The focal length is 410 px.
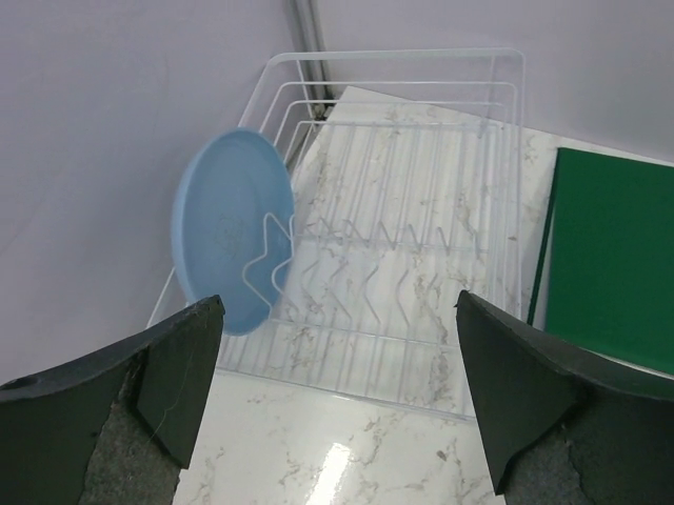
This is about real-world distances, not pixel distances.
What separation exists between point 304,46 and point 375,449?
50.8 cm

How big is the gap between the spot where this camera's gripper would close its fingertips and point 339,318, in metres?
0.317

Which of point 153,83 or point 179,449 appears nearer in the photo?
point 179,449

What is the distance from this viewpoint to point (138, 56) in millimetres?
347

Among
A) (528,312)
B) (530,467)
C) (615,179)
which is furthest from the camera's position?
(615,179)

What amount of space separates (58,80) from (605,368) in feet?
1.202

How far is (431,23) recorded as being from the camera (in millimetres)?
478

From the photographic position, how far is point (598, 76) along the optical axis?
1.469 ft

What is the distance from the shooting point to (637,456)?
59 millimetres

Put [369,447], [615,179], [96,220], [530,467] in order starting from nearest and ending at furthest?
[530,467] → [96,220] → [369,447] → [615,179]

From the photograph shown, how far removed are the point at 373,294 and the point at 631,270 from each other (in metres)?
0.256

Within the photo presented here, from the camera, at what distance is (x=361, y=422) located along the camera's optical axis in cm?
41.1

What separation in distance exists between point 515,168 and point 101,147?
0.460m

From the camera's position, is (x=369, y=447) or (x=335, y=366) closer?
(x=369, y=447)

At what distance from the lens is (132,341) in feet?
0.329

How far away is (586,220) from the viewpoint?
1.434ft

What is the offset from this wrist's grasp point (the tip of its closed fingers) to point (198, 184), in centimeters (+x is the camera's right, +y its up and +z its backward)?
(-11.7, 7.5, -18.9)

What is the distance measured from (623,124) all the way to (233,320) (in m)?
0.497

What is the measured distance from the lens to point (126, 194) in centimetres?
38.1

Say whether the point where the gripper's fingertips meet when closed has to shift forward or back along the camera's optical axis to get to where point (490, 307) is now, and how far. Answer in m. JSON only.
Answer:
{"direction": "back", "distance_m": 0.024}

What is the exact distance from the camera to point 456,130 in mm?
561

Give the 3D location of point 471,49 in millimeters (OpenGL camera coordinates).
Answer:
(151, 240, -481)

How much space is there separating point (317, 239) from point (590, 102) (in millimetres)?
360

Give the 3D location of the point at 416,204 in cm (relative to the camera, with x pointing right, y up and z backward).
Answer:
(9.2, 6.2, -51.6)

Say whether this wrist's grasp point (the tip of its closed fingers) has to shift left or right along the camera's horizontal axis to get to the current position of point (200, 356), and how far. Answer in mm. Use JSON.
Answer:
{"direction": "left", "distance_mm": 42}

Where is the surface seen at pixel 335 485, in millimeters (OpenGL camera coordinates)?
(-7, -220, -388)

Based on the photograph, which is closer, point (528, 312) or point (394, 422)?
point (394, 422)
